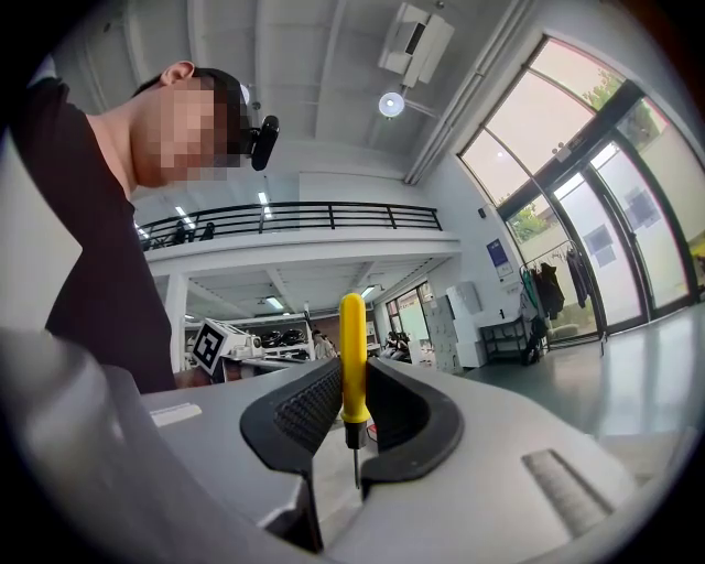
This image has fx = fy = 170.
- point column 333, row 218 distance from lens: 3.04 metres.
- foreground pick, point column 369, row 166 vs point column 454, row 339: Point column 454, row 339.
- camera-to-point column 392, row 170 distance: 4.07 metres.
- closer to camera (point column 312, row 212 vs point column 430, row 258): Point column 312, row 212.
